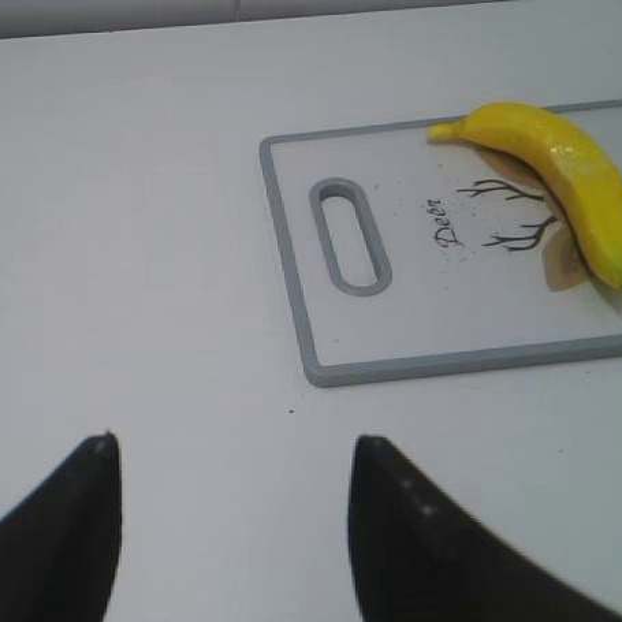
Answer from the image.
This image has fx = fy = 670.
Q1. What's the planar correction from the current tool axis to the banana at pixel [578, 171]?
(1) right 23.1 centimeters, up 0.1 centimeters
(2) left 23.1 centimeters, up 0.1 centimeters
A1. (1)

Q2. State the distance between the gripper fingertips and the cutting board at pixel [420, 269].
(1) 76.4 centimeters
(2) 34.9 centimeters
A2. (2)

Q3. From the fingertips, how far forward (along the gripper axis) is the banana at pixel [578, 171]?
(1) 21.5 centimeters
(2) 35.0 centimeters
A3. (2)

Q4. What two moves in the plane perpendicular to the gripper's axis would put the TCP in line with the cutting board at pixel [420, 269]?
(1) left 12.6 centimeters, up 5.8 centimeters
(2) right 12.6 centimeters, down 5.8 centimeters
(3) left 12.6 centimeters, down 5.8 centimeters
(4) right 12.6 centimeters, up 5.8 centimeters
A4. (2)

